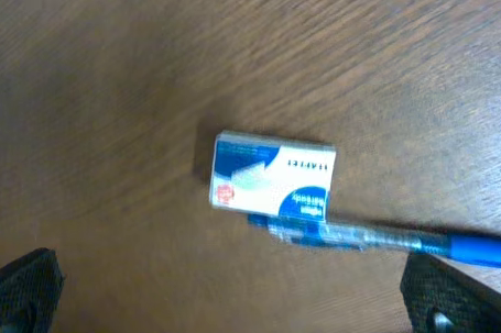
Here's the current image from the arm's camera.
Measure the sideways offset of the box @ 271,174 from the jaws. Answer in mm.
17 millimeters right, more or less.
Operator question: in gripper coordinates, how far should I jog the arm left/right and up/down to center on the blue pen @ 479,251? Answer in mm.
Shift 106 millimeters right and 37 millimeters down.
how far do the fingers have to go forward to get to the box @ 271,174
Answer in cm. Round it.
That'd be 6 centimeters.
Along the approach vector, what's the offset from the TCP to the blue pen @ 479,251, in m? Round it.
Close to 0.05 meters.
